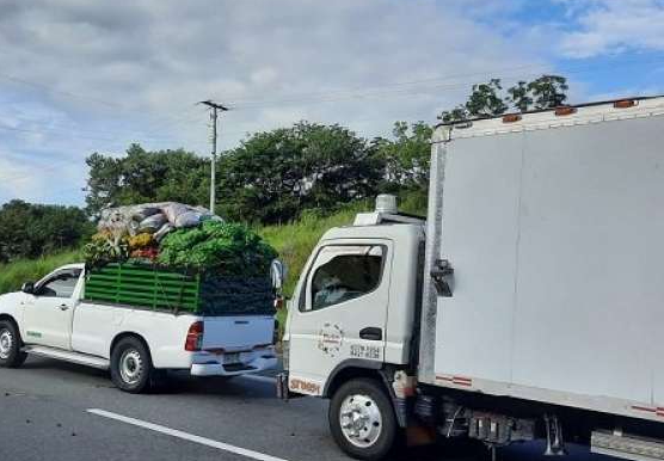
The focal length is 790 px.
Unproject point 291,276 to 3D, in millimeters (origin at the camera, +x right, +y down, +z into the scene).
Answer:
(-1248, 1429, 24454)

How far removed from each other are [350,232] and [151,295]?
4.04 metres

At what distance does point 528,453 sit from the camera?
7.64m

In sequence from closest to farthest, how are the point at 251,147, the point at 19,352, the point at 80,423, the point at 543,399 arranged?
the point at 543,399
the point at 80,423
the point at 19,352
the point at 251,147

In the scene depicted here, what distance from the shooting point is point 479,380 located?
615 cm

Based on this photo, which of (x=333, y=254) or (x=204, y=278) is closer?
(x=333, y=254)

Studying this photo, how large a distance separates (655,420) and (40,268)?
32.2m

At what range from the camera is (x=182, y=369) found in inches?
386

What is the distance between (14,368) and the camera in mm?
11895

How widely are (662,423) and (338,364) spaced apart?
2.79 meters

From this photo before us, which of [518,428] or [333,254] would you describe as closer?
[518,428]

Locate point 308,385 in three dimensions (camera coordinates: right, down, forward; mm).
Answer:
(-221, 1455, 7435)

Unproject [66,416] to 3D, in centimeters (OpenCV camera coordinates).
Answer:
(-291, 204, 853)

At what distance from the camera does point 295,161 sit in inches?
1859

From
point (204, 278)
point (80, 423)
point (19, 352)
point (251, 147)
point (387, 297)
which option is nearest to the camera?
point (387, 297)

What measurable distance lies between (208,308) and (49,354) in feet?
9.73

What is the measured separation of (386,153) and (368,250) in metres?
37.9

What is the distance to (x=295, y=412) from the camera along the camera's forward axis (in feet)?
30.4

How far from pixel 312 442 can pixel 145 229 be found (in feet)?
15.1

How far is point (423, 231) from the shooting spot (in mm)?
6986

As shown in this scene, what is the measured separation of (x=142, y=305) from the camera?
1041 centimetres

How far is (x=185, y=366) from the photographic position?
9.71 metres
